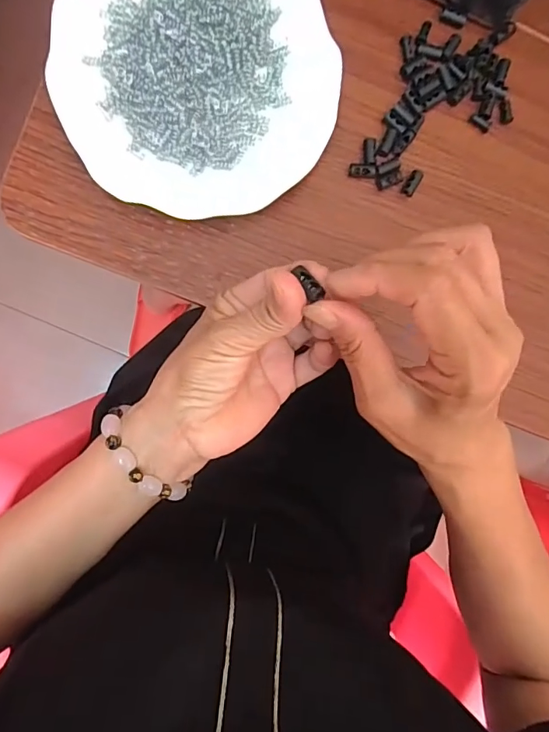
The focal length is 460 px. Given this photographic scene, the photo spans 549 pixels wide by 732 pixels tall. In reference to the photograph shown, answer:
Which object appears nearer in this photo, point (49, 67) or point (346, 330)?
point (346, 330)

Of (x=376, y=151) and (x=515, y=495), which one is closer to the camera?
(x=515, y=495)

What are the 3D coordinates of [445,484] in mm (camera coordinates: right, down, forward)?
(93, 64, 250)

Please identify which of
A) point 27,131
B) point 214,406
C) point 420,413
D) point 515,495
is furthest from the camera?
point 27,131

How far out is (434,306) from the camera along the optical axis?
0.602ft

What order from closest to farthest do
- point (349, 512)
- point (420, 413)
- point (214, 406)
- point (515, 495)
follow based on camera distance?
point (420, 413)
point (214, 406)
point (515, 495)
point (349, 512)

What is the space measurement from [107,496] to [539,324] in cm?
33.4

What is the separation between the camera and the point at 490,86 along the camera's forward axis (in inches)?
13.59

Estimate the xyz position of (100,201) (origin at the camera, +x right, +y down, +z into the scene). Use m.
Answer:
(-0.123, -0.116, 0.325)

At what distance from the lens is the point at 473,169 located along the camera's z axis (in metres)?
0.355

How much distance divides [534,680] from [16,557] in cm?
33.1

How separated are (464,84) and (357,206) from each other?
0.397 feet

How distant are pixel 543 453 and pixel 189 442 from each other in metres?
0.906

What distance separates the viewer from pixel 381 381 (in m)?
0.215

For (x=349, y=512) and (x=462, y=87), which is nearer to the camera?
(x=462, y=87)

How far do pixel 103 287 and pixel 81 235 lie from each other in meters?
0.574

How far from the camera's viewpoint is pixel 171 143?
315mm

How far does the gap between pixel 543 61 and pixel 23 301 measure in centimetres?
81.4

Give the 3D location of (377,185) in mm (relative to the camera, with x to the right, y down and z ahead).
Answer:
(76, -134, 341)

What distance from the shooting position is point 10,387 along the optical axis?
83.0cm

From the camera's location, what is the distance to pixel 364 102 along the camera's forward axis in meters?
0.343

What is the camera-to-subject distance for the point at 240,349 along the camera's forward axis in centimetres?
23.0

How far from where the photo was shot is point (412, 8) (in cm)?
34.2
